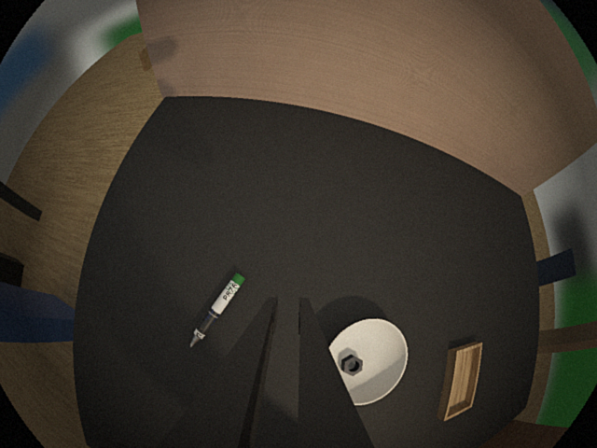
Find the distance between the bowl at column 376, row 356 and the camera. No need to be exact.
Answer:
The depth is 30cm.
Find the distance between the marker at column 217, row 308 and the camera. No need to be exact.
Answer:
The depth is 29cm.
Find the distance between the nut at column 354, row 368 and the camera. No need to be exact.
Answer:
The depth is 29cm.
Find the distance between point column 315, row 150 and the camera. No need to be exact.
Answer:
The depth is 44cm.
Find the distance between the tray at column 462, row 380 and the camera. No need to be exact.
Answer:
The depth is 29cm.
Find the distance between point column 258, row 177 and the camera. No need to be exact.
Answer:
The depth is 40cm.
